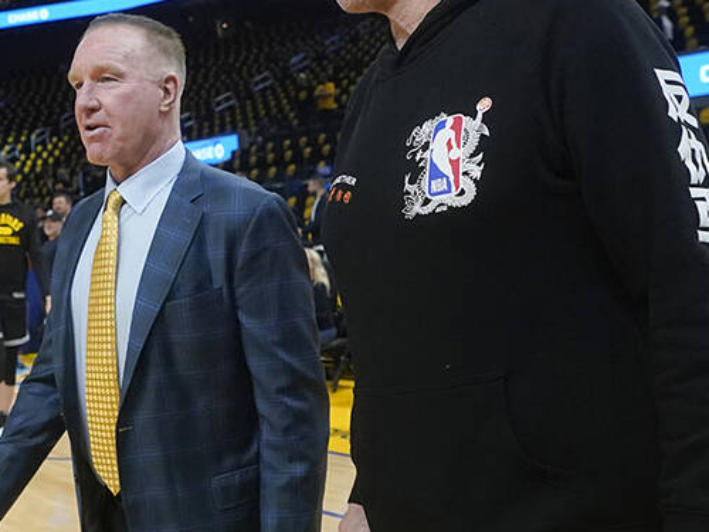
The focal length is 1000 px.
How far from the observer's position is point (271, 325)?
1.66m

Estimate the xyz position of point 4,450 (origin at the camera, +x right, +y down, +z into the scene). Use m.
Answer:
(-0.66, 0.35, 1.86)

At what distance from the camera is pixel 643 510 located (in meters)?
1.00

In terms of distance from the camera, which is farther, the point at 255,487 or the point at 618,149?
the point at 255,487

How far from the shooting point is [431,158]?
107 centimetres

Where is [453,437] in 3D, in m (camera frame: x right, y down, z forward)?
(0.10, 0.18, 1.04)

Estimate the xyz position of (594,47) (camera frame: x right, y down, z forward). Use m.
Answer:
(0.23, -0.21, 0.98)

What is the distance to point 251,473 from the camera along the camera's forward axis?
1.67 m

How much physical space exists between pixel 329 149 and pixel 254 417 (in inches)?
628

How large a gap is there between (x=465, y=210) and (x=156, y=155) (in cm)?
91

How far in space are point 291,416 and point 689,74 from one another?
1073cm

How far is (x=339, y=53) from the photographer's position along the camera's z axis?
24201 mm

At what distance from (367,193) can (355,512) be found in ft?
1.49

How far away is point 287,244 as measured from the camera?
1.73 m

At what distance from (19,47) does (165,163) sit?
32781 mm

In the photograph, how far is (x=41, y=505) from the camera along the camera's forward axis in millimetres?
5244

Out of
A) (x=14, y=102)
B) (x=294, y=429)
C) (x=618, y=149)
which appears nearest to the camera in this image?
(x=618, y=149)

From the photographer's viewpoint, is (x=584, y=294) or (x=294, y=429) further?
(x=294, y=429)

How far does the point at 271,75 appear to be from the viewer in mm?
24915

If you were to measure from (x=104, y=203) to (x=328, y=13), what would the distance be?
27367mm

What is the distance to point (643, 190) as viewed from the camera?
0.94 meters

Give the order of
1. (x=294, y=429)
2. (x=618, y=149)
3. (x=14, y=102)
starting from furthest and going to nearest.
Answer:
(x=14, y=102) → (x=294, y=429) → (x=618, y=149)
